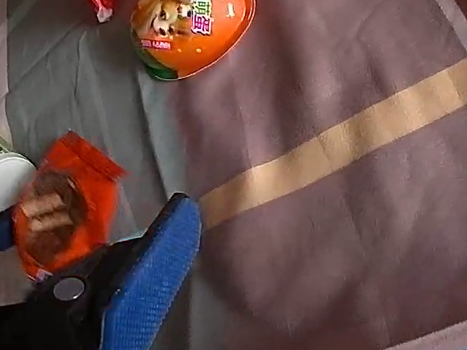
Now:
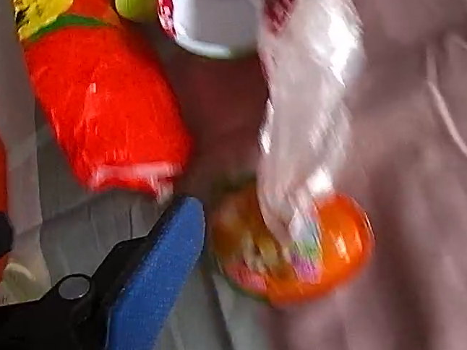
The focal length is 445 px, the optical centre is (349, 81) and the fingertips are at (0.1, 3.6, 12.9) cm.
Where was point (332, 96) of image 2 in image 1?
out of view
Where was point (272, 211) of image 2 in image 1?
out of view
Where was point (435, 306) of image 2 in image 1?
[302, 45]
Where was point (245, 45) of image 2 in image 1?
out of view
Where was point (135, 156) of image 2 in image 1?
out of view
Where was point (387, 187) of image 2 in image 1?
out of view
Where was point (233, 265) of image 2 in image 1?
[146, 34]
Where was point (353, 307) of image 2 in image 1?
[241, 62]
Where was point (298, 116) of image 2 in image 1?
out of view
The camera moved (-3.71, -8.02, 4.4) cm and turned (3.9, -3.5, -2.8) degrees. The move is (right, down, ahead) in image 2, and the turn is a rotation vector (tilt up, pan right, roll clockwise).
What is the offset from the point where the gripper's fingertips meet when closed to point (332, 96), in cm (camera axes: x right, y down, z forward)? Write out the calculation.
Same point in image 1: out of view, so can't triangulate
Estimated depth ≈ 15.3 cm
Right of the camera = (x - centre x) · depth / focal length = (332 - 349) · 15.3 / 445 = -0.6 cm
Down from the camera = (y - centre y) · depth / focal length = (96 - 81) · 15.3 / 445 = 0.5 cm
From the fingertips = (right, down, depth) - fingertips = (-0.6, 0.5, 15.3) - (0.1, 3.6, 12.9) = (-0.7, -3.1, 2.4) cm
Is that point where the fingertips would close? no
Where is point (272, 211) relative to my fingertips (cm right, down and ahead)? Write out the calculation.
Same point in image 1: out of view, so can't triangulate
Estimated depth ≈ 14.1 cm
Right of the camera ≈ -2.5 cm
Down from the camera ≈ 4.3 cm
From the fingertips = (right, down, depth) - fingertips = (-2.5, 4.3, 14.1) - (0.1, 3.6, 12.9) = (-2.6, 0.7, 1.2) cm
Is that point where the fingertips would close? maybe
